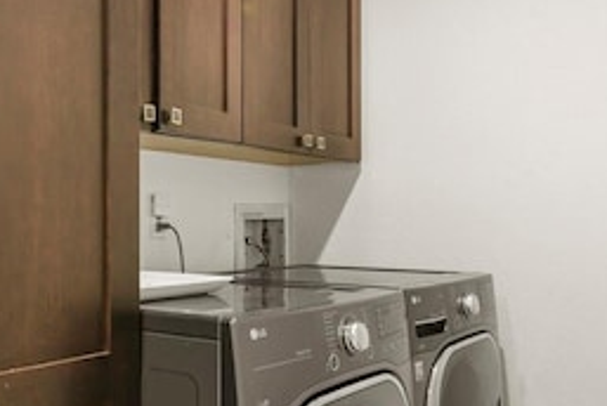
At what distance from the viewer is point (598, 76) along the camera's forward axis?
247 cm

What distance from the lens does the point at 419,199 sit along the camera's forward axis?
274cm

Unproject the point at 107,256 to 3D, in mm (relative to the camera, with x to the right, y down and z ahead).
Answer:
(-365, 99, 1329)

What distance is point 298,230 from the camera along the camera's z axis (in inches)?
116

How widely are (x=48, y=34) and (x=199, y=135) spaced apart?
27.8 inches

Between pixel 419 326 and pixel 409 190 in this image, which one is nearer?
pixel 419 326

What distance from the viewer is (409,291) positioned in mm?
1913

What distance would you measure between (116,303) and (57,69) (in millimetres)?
438

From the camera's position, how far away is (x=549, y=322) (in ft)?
8.30

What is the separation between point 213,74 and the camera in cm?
199

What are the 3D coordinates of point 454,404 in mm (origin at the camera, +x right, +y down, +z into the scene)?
(393, 546, 2065)

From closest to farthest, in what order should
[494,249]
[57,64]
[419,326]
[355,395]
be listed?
1. [57,64]
2. [355,395]
3. [419,326]
4. [494,249]

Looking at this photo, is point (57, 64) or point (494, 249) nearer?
point (57, 64)

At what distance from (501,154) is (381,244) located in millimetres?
518

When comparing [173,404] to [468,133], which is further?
[468,133]

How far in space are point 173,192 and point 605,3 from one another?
1446mm

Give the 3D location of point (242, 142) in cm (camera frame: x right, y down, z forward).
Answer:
(-18, -17, 210)

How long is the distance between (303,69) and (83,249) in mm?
1299

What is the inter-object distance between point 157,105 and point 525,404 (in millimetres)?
1600

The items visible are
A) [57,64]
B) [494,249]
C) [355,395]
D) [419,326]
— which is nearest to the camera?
[57,64]

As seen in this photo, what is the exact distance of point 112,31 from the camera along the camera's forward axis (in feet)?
4.47

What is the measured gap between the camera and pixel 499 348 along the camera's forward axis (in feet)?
8.16

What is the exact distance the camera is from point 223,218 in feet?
8.32
